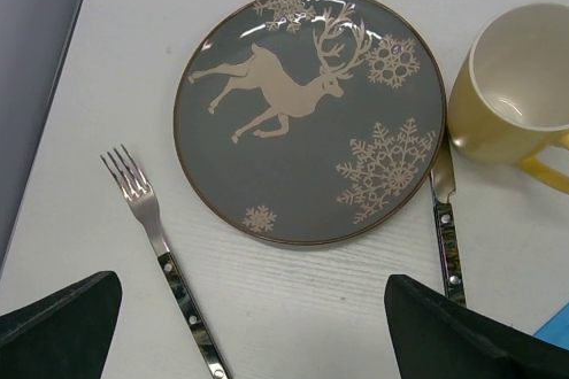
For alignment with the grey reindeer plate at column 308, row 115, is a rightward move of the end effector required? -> Yes.
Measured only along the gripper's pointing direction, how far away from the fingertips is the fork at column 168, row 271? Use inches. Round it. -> 5 in more.
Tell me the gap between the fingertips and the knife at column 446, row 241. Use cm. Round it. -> I'd put it at 23 cm.
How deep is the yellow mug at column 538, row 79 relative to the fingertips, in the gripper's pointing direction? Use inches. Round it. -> About 7 in.
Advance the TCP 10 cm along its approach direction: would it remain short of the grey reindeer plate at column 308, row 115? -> Yes.
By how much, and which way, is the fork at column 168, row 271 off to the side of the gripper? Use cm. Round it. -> 8 cm left, approximately.
